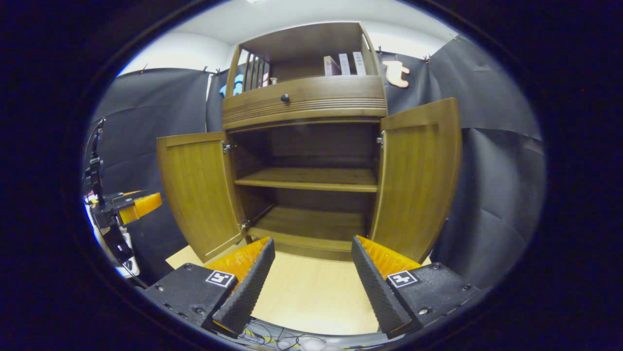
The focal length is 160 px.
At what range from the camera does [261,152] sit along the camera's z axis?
796 millimetres

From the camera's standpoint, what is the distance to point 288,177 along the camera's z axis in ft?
1.964

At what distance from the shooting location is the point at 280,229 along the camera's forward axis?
0.698 m

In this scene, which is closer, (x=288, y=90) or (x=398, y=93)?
(x=288, y=90)

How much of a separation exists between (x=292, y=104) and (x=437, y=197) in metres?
0.442

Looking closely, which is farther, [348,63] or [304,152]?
[304,152]

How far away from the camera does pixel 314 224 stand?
745mm

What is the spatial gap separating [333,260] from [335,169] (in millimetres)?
461

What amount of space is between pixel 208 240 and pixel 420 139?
0.702 meters

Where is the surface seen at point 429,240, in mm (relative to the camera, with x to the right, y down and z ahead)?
(166, 99, 160)

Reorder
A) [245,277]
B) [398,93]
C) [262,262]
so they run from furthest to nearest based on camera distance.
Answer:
1. [398,93]
2. [262,262]
3. [245,277]

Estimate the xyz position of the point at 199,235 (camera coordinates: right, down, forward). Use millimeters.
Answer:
(-409, 230, 414)

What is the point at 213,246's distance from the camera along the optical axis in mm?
468

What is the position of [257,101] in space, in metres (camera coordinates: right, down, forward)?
(-0.185, -0.297, 0.438)

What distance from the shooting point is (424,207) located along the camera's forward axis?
0.187 m

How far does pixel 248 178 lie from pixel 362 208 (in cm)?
63.6

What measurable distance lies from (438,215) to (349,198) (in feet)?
2.335

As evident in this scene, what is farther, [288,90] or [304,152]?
[304,152]

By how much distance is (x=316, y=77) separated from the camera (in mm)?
373

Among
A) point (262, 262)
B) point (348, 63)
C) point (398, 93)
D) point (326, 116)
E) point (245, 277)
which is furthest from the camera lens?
point (398, 93)

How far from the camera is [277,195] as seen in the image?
3.137 feet

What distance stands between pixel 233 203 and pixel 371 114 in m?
0.629

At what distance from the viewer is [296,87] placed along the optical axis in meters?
0.396
